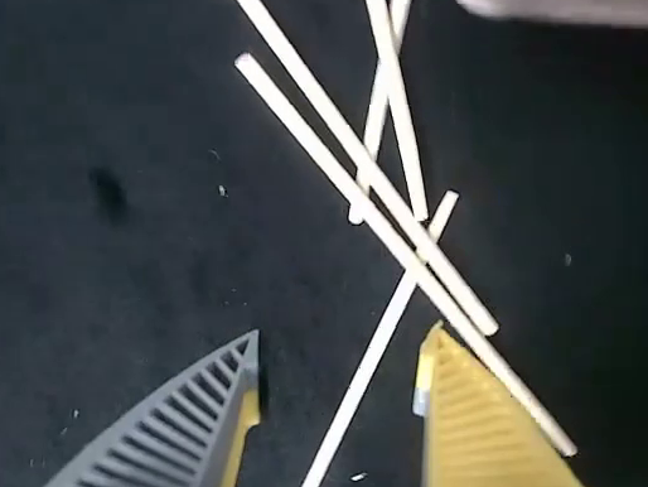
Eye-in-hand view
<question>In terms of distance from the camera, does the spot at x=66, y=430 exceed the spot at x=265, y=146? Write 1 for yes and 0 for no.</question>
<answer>1</answer>
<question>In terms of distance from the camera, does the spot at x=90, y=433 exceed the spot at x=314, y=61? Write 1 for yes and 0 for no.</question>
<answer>1</answer>
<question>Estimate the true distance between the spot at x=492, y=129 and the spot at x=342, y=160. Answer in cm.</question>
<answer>5.3</answer>
